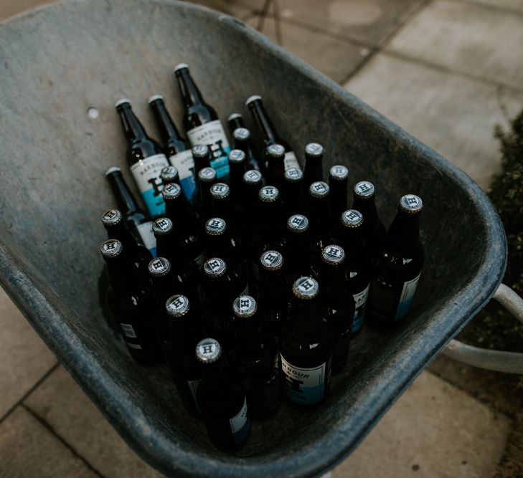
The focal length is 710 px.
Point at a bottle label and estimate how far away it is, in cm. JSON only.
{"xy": [151, 182], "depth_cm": 107.1}
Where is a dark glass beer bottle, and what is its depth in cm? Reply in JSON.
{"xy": [399, 264], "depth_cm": 97.8}
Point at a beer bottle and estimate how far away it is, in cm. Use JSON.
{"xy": [306, 345], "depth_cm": 90.4}
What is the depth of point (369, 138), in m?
1.014
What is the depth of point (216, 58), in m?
1.154
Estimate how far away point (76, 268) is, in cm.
101.5
